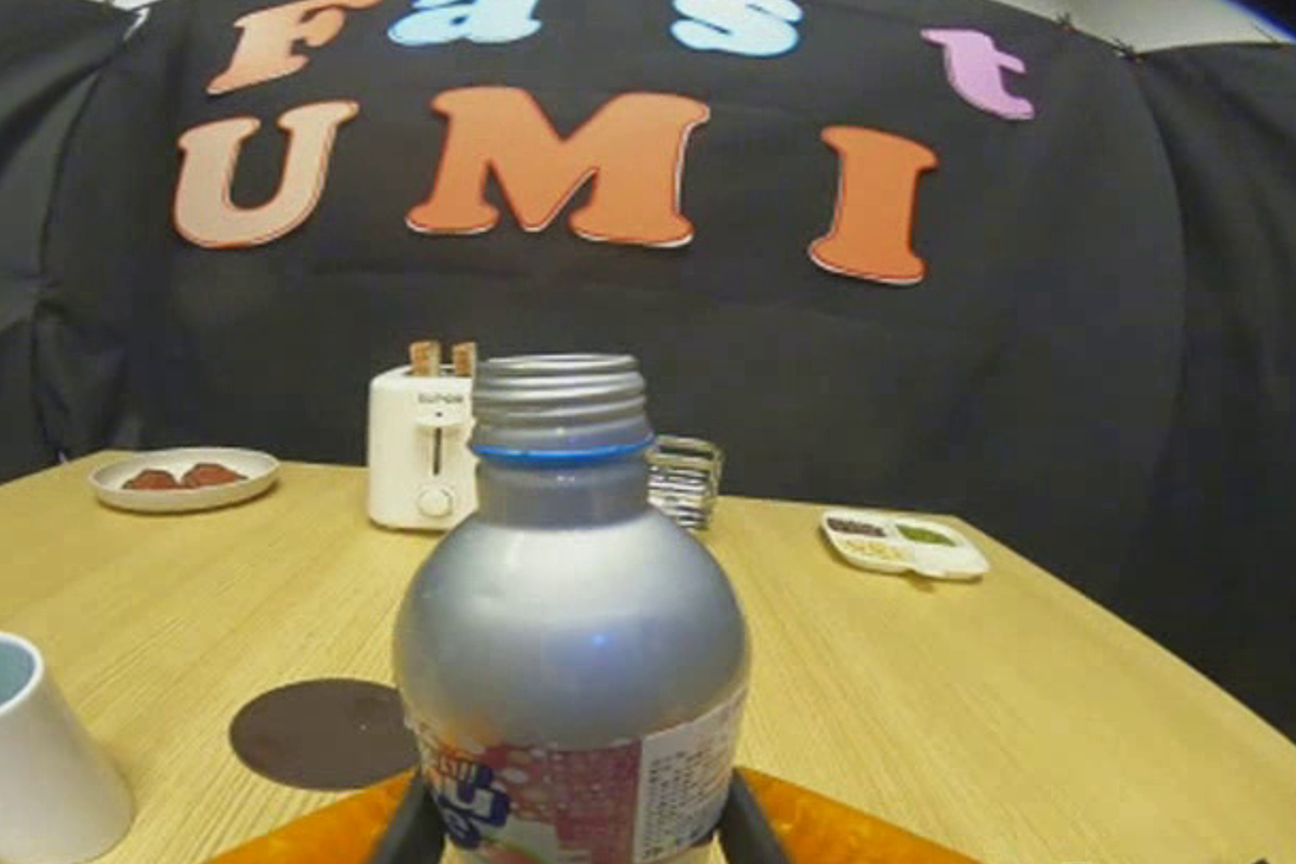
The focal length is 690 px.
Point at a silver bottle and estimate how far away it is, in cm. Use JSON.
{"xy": [571, 641], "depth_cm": 10.3}
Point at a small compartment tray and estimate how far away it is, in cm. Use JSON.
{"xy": [903, 545], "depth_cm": 61.2}
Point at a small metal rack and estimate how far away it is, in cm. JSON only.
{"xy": [686, 482], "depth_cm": 63.3}
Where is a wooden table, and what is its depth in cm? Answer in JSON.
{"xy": [1011, 705], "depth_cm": 34.8}
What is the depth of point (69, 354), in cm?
86.7
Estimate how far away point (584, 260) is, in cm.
82.3
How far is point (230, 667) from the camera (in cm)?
34.9
